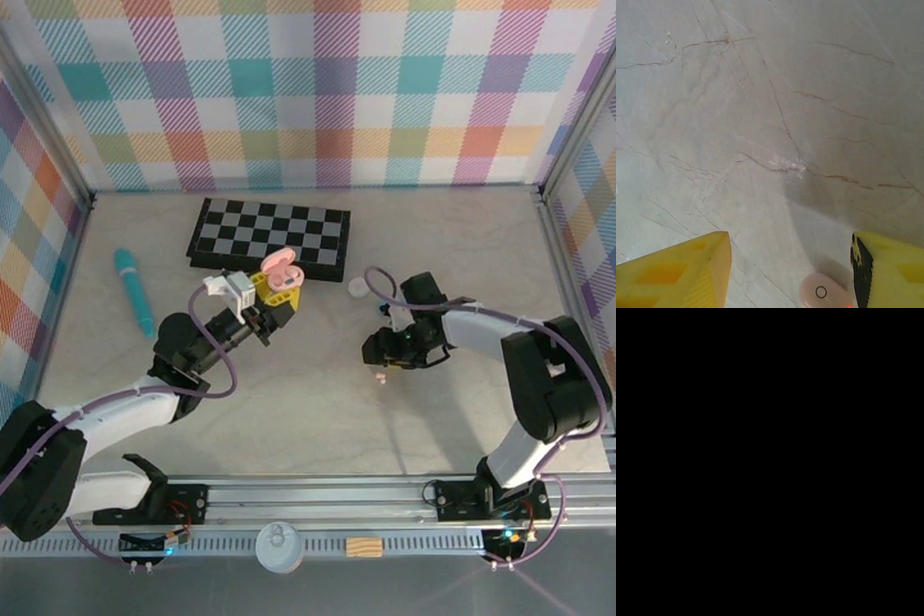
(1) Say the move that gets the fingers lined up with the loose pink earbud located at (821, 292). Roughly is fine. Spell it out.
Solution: Right: one inch / down: one inch
